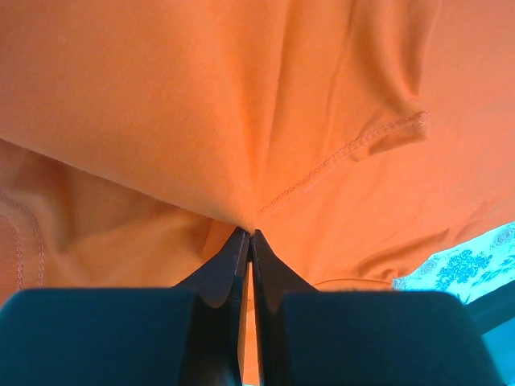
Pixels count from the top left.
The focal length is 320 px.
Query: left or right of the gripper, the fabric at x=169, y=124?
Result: Left.
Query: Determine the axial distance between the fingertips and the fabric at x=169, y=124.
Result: ~23 mm.
